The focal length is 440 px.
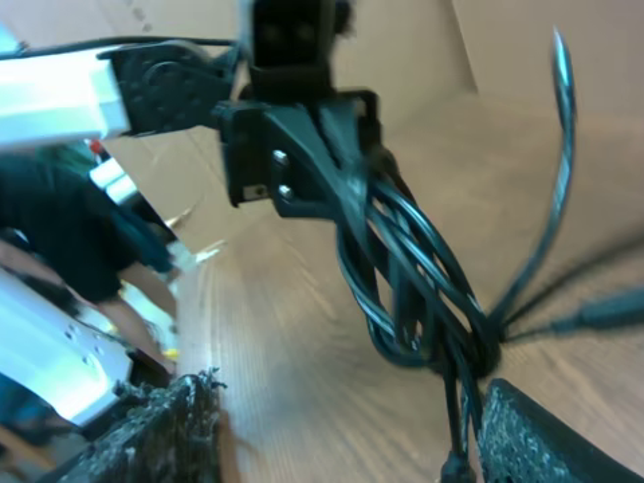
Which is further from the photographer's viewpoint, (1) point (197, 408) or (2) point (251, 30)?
(2) point (251, 30)

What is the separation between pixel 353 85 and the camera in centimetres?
96.5

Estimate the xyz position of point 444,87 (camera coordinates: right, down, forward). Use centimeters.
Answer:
(29.6, -36.9, 102.4)

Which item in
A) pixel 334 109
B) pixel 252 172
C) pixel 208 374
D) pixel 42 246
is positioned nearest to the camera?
pixel 334 109

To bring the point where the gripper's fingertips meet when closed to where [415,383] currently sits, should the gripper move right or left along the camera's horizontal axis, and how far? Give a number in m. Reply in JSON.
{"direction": "right", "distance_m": 0.094}

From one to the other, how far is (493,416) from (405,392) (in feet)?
1.303

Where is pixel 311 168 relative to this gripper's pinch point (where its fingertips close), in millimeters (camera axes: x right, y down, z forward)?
(-11, -71, 123)

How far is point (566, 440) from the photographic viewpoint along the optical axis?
6.4 centimetres

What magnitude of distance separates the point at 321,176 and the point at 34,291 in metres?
0.324

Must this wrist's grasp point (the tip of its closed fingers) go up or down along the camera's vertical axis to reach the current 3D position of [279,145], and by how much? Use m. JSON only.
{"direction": "up", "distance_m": 0.087}

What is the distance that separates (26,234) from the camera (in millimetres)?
1736

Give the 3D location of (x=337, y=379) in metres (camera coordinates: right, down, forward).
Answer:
(0.019, 0.165, 0.522)

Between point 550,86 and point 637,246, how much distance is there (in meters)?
0.427

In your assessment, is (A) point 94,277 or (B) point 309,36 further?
(A) point 94,277

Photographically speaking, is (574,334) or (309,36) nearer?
(309,36)

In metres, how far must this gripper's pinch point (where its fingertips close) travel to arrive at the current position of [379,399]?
0.402

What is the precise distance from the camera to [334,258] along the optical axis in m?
0.735

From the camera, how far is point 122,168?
88.2cm

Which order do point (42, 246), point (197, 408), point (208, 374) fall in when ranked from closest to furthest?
1. point (197, 408)
2. point (208, 374)
3. point (42, 246)

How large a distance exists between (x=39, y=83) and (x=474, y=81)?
964 mm

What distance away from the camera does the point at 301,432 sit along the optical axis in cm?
48.9

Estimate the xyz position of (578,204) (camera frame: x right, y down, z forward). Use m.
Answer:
(0.334, -0.048, 0.541)

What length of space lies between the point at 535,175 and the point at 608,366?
1.137 feet

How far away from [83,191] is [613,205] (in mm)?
1848

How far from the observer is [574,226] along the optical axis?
0.518 meters

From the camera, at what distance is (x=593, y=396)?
1.170 ft

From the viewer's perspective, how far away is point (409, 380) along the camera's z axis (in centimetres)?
46.7
